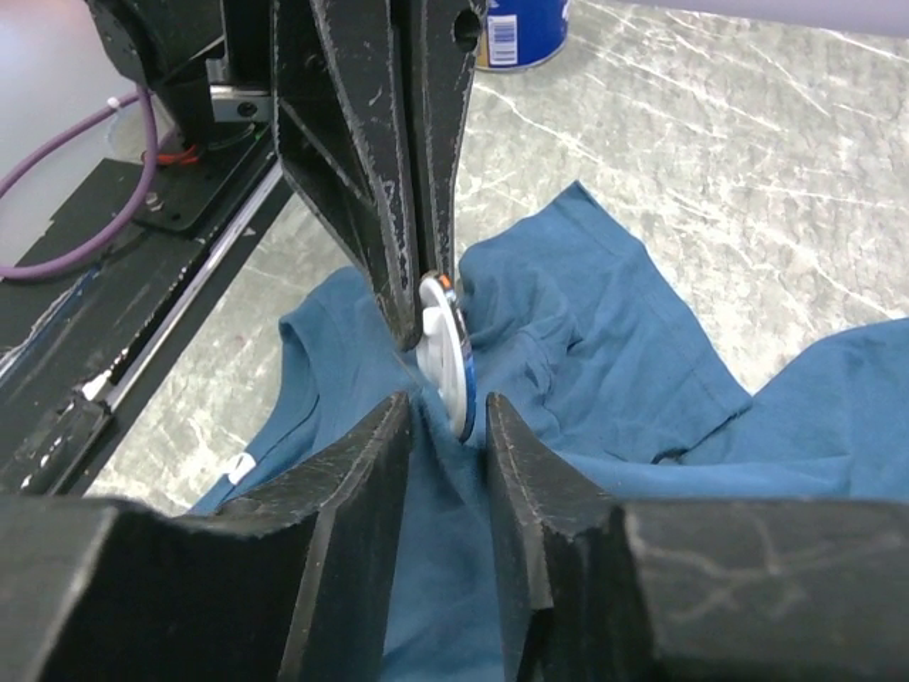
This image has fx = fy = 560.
Question: Distance between end-effector fingertips and the cloth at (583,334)? Answer in centimeters. Format: JSON
Answer: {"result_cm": 18.5}

Question: Distance between end-effector fingertips and the blue can? Answer in centimeters. Format: JSON
Answer: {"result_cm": 37.8}

